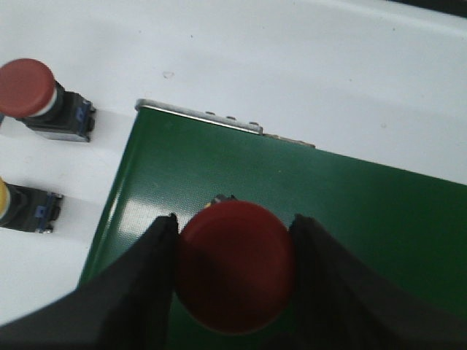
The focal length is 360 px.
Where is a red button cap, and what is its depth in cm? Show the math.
Location: (235, 264)
Edges: (234, 200), (234, 333)
Apparent span = 333 − 200 = 133 px
True span ≈ 4.0 cm
Depth = focal length × true span ÷ apparent span = 360 × 4.0 ÷ 133 = 10.8 cm
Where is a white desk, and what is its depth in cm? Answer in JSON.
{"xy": [292, 65], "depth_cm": 31.9}
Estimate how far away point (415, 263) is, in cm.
22.0
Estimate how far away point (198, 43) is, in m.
0.316
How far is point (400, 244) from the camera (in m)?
0.222
